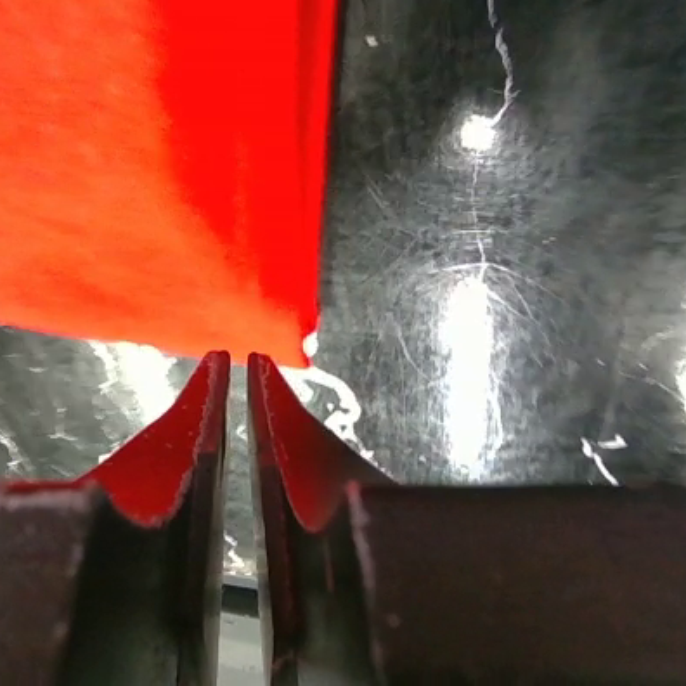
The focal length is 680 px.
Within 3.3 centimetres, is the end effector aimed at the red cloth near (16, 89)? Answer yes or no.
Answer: No
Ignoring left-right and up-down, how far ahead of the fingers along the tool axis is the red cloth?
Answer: About 5 centimetres
